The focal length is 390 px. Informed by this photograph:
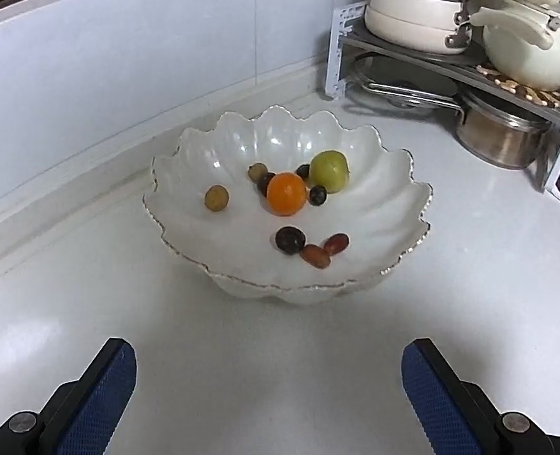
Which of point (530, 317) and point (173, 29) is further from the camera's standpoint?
point (173, 29)

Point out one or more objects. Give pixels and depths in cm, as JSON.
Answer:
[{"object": "small yellow-brown fruit", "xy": [216, 197], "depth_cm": 41.6}, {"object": "white scalloped bowl", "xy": [375, 213], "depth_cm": 42.4}, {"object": "dark plum", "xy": [289, 240], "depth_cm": 37.5}, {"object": "corner rack", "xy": [458, 60], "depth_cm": 50.0}, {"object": "green fruit", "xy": [329, 170], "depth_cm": 43.1}]

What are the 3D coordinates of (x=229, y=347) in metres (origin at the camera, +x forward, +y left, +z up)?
(0.320, 0.042, -0.102)

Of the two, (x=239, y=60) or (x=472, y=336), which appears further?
(x=239, y=60)

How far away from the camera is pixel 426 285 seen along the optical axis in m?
0.375

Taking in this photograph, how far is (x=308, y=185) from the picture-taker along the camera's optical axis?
1.514 feet

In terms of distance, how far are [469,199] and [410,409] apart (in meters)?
0.305

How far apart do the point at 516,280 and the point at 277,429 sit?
1.002 ft

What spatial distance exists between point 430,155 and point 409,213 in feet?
0.682

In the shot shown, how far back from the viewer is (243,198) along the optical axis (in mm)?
445

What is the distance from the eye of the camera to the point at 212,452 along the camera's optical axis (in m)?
0.253

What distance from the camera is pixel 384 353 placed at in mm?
319

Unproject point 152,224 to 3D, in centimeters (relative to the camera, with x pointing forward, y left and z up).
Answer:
(42.4, 14.3, 0.4)

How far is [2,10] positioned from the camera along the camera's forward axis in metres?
0.289

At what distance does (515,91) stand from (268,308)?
17.20 inches

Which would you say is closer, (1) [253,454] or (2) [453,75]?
(1) [253,454]

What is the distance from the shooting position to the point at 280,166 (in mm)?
478

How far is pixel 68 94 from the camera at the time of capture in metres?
0.369
